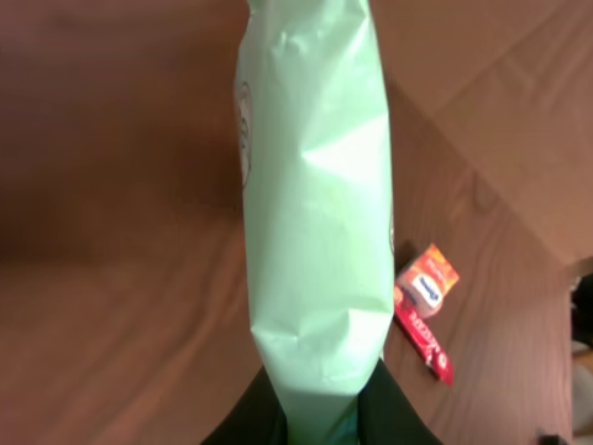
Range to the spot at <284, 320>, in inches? Approx. 2.7 inches.
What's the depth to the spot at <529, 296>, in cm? Approx. 58.5 centimetres.
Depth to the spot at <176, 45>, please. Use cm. Approx. 41.4 centimetres.
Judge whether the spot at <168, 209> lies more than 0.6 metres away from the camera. No.
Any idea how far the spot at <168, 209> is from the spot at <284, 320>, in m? Approx. 0.281 metres.
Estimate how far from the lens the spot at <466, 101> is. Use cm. Approx. 62.1 centimetres.
